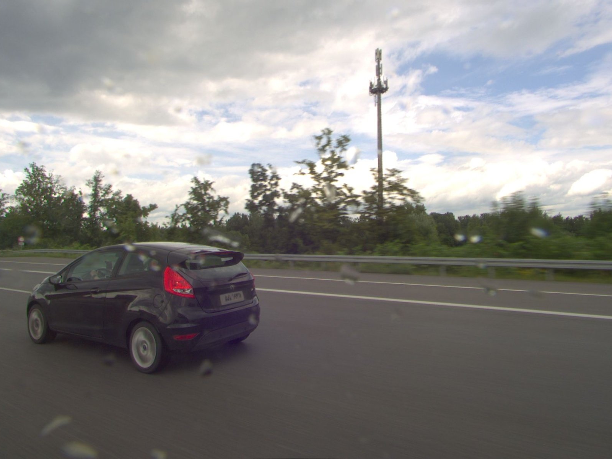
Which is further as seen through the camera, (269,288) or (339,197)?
(339,197)

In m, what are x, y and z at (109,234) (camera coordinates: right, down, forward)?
(-25.61, 0.63, 48.33)

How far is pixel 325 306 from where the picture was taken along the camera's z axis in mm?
8598

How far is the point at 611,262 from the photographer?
1381cm

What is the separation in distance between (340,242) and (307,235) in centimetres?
1314

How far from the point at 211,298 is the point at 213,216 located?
3355cm

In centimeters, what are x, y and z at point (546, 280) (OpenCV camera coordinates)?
(947, 195, 1504)

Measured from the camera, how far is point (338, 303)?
9025 millimetres

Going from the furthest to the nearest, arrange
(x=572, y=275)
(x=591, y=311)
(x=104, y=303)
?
(x=572, y=275)
(x=591, y=311)
(x=104, y=303)

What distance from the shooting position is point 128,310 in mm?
4298

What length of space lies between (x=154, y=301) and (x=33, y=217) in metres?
68.0

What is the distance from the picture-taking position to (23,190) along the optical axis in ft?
188

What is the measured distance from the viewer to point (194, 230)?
122ft

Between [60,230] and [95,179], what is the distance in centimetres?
1289

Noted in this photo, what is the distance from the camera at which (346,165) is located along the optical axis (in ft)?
90.6

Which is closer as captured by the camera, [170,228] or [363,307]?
[363,307]

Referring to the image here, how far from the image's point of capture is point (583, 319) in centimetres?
722

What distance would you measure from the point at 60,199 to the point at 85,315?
68.3 metres

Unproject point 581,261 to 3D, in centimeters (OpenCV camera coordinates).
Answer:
(1023, 115, 1425)

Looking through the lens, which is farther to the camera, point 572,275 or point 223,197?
point 223,197

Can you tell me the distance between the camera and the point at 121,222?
49.0m

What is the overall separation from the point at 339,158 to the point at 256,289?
986 inches

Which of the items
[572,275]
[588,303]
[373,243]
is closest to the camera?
[588,303]
